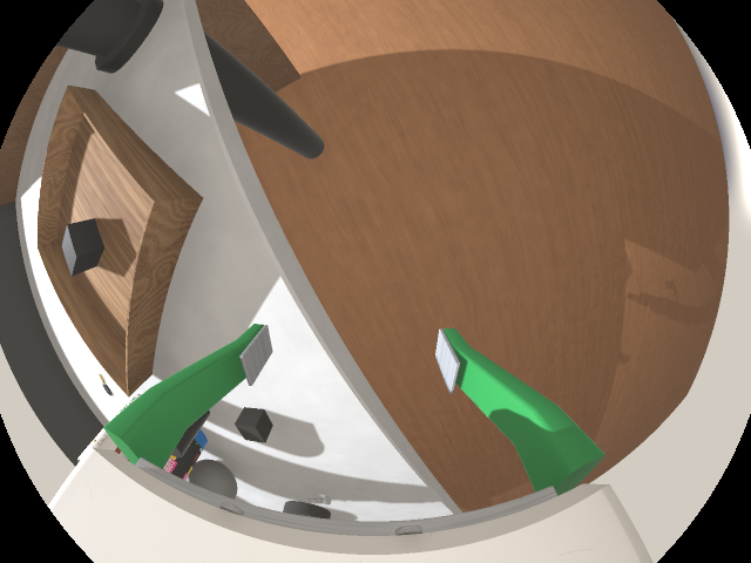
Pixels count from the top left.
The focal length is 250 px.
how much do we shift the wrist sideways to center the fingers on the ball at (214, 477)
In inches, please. 6.6 inches to the left
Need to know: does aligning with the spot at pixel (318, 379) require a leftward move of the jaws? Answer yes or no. Yes
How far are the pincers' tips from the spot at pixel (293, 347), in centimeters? 4.7 centimeters
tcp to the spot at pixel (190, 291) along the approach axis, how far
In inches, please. 0.9 inches
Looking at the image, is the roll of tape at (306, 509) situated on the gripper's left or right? Left
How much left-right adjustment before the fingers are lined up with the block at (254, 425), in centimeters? 7.9 centimeters to the left
